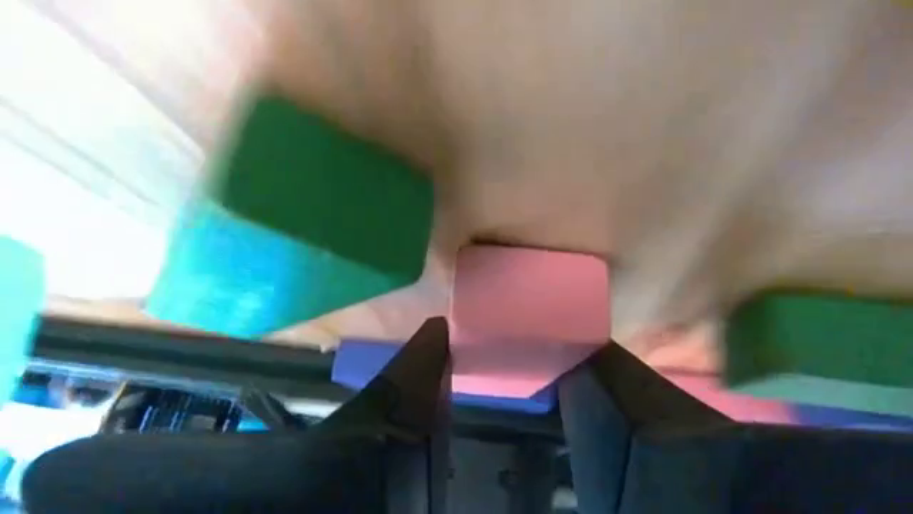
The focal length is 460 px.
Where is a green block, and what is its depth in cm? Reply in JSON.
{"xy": [303, 234], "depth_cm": 5.7}
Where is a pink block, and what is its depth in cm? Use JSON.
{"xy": [531, 293], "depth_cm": 8.3}
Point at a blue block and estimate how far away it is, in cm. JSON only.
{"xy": [363, 356], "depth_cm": 17.3}
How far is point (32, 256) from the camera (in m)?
0.13
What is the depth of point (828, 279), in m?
0.09
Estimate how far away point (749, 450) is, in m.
0.04
